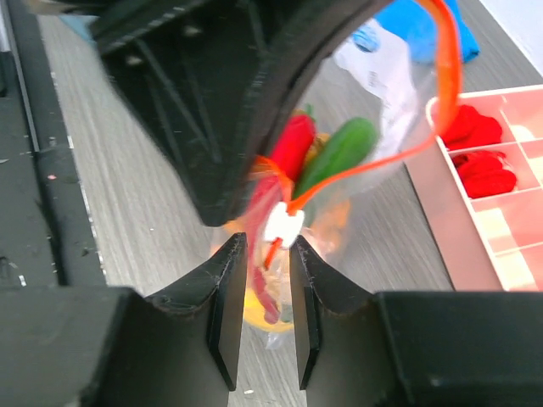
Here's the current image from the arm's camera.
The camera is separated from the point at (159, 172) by 15.2 in.
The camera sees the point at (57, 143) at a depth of 15.5 in.
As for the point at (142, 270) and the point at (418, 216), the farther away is the point at (418, 216).
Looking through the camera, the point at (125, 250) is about 13.7 in away.
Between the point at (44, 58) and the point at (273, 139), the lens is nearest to the point at (273, 139).
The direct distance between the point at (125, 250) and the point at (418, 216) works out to 13.5 in.
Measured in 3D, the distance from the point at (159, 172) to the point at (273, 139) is 11.5 in.
